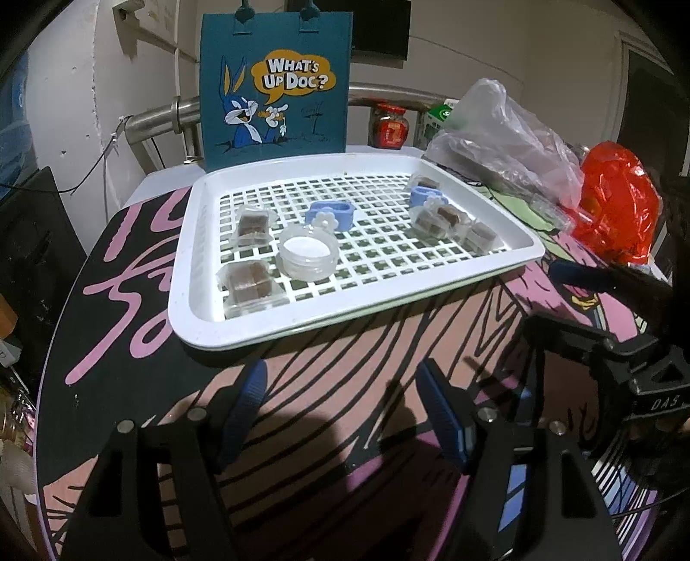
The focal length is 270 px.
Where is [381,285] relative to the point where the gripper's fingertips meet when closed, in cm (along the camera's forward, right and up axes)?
(1.4, 2.2, 3.8)

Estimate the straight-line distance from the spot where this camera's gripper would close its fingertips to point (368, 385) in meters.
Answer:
0.026

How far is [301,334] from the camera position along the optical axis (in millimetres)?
165

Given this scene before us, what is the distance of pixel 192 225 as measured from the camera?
0.187m

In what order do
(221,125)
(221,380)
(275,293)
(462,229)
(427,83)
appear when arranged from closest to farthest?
(221,380) < (275,293) < (462,229) < (221,125) < (427,83)

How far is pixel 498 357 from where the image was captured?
0.515ft

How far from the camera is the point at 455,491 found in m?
0.097

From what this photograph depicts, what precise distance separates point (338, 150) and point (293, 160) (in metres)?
0.181

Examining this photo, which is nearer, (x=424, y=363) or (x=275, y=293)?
(x=424, y=363)

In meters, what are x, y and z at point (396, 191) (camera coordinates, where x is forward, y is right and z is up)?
(0.305, 0.067, 0.123)

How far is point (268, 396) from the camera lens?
13.3 centimetres

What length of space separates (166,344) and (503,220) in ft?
1.083

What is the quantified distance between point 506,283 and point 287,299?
19.5 cm

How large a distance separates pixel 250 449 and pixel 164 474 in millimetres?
54

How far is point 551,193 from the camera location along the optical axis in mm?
329

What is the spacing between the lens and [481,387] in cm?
14.1

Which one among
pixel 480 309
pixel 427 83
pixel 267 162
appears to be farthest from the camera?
pixel 427 83

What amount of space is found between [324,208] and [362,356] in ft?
0.441

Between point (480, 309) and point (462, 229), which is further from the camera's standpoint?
point (462, 229)

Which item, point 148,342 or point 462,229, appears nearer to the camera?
point 148,342

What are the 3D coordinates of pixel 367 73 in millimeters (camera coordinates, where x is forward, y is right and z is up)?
(1233, 158, 1358)

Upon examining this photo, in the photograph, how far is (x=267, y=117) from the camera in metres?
0.369

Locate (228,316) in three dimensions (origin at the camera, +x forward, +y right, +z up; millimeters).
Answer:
(150, -68, -15)

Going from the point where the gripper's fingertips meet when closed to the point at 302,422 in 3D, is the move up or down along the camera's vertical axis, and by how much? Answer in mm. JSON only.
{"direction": "down", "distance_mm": 33}

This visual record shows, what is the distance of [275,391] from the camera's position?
136 millimetres

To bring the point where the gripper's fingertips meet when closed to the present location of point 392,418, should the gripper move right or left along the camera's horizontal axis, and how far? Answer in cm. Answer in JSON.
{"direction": "right", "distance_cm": 2.7}

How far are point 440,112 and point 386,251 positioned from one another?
48.3cm
